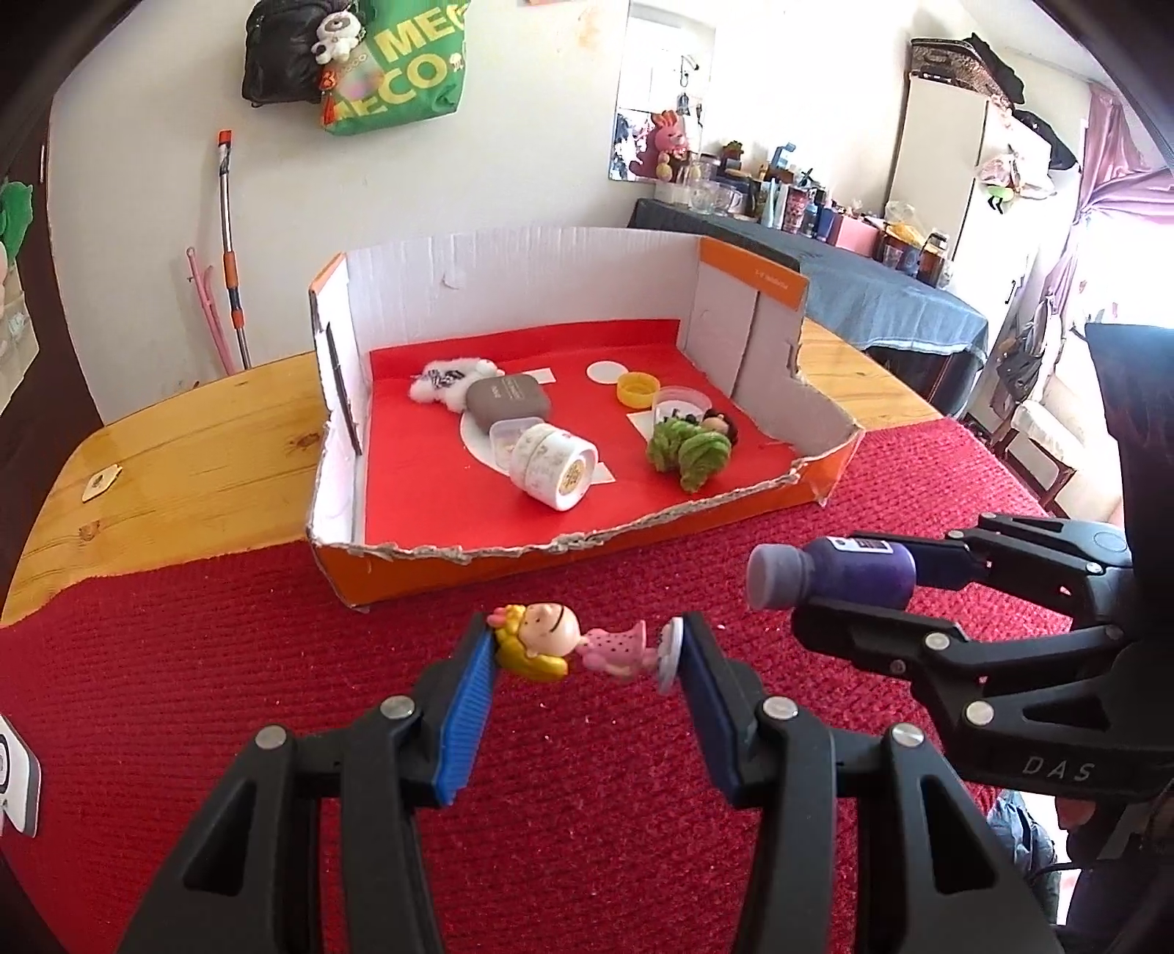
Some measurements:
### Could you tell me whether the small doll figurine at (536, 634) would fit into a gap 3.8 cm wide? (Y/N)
Y

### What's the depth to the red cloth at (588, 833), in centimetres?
12.5 cm

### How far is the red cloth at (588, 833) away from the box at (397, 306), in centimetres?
32.3 cm

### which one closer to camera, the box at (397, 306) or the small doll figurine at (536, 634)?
the small doll figurine

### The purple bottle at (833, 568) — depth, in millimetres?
125 mm

